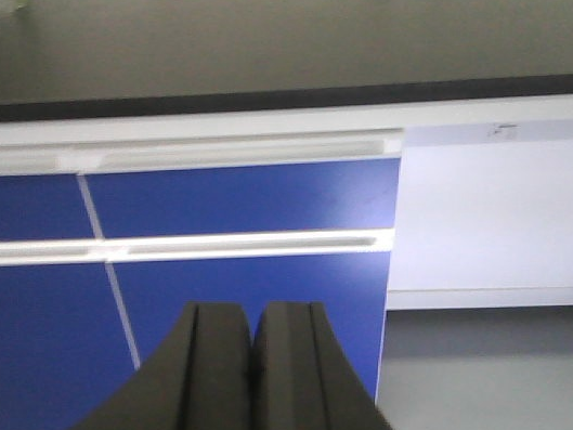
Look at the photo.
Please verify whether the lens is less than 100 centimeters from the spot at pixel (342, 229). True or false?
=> True.
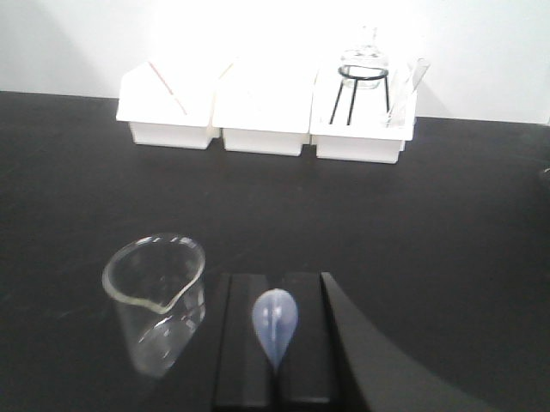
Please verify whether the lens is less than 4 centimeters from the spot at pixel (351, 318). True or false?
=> False.
